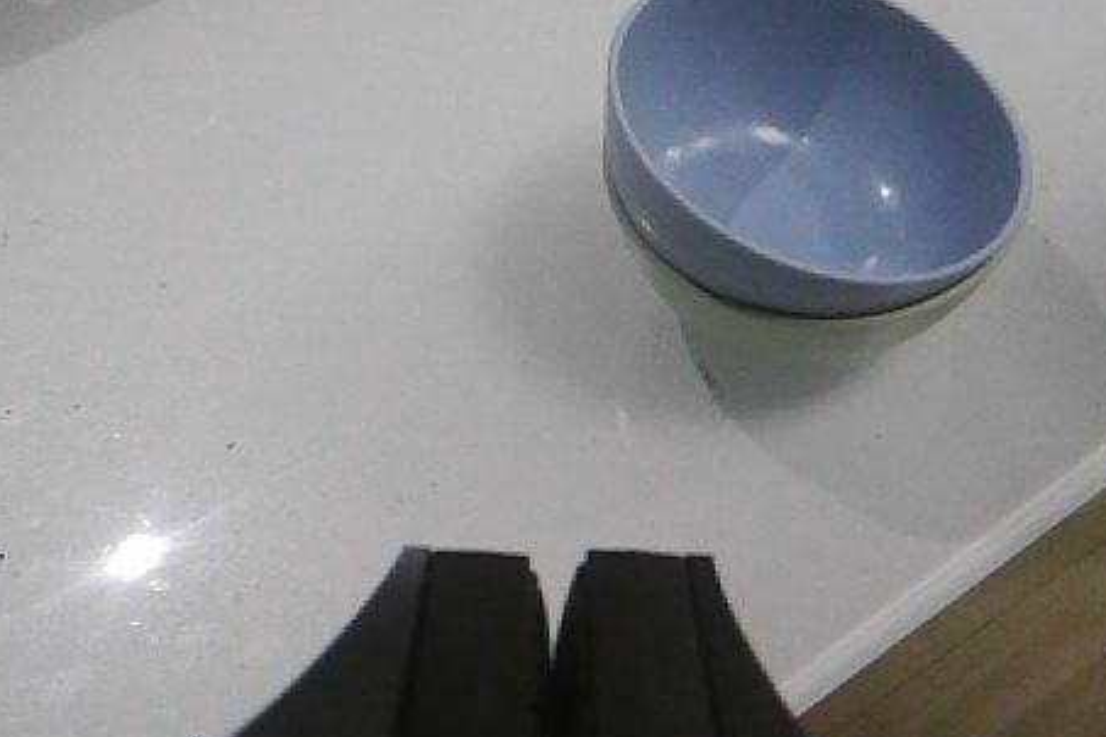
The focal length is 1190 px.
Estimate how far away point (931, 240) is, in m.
0.389
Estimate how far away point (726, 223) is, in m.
0.403
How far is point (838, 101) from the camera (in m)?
0.420
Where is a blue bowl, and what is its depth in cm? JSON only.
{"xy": [814, 154], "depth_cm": 42.2}
